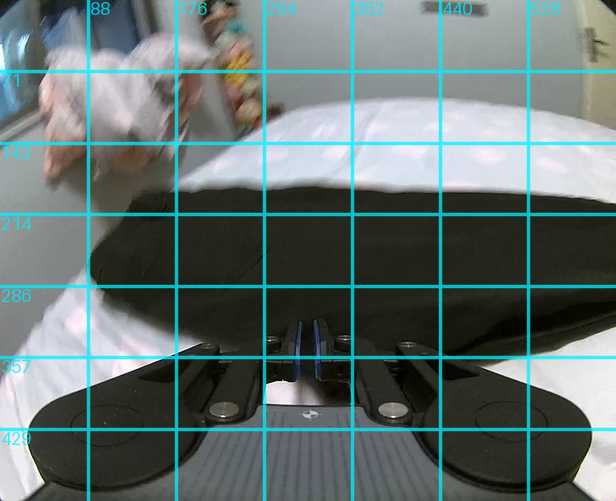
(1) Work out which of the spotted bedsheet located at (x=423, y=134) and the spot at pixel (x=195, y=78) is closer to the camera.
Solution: spotted bedsheet located at (x=423, y=134)
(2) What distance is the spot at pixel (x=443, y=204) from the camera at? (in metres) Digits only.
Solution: 0.332
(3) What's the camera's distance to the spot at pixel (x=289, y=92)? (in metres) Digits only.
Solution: 1.760
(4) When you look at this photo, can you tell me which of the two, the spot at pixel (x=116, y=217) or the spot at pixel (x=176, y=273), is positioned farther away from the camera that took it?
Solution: spot at pixel (x=116, y=217)
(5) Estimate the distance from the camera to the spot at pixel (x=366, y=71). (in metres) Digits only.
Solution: 1.517
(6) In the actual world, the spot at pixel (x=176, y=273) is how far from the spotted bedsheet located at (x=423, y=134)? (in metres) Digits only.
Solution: 0.570
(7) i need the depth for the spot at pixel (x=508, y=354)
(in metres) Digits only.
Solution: 0.176
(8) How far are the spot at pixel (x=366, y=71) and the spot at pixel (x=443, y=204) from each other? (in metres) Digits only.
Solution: 1.630
